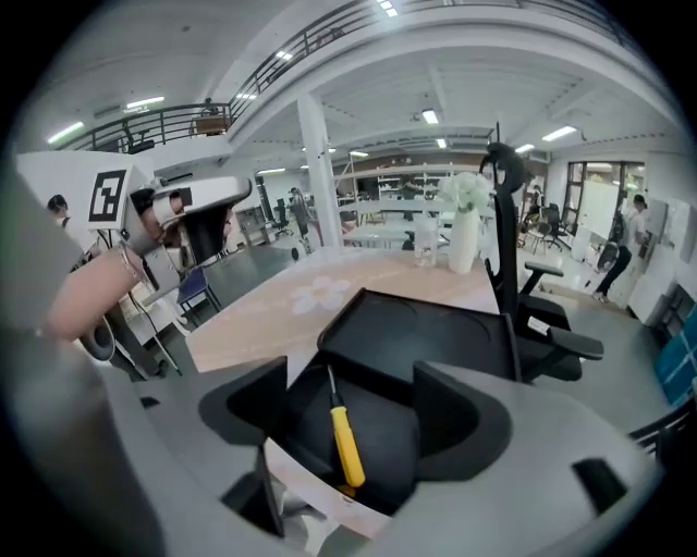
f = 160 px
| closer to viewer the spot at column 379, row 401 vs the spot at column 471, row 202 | the spot at column 379, row 401 |
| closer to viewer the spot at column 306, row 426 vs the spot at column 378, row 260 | the spot at column 306, row 426 |
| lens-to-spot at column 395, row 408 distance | 8 inches |
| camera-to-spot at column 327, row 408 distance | 8 inches |
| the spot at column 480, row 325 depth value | 8 inches |
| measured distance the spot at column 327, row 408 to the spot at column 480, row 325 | 10 inches |
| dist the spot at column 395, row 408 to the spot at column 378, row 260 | 20 inches |
